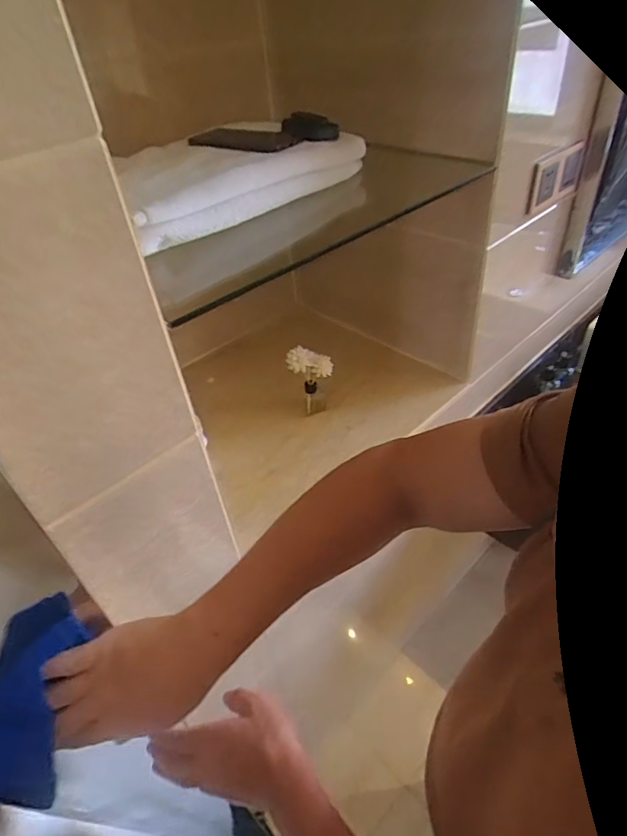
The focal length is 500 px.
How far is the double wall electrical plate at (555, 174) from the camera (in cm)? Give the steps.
Opposite edges: (584, 141), (527, 214)
True size ≈ 16.8 cm
Size in pixels = sqrt((584 - 527)^2 + (214 - 141)^2) = 93 px
Depth = focal length * true size / size in pixels = 500 * 16.8 / 93 = 90.3 cm
